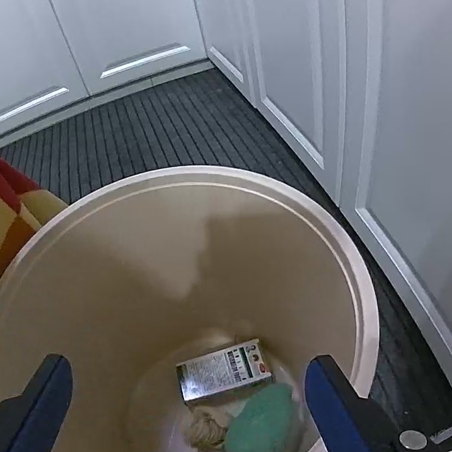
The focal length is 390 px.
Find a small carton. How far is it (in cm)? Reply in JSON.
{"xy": [224, 370], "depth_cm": 43.4}
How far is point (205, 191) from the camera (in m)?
0.308
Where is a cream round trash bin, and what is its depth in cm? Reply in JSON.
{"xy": [360, 293], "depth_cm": 20.9}
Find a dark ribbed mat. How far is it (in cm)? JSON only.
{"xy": [164, 129], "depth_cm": 116.9}
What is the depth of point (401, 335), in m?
0.584
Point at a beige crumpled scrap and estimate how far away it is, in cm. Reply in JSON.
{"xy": [203, 436], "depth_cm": 40.2}
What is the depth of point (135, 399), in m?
0.435
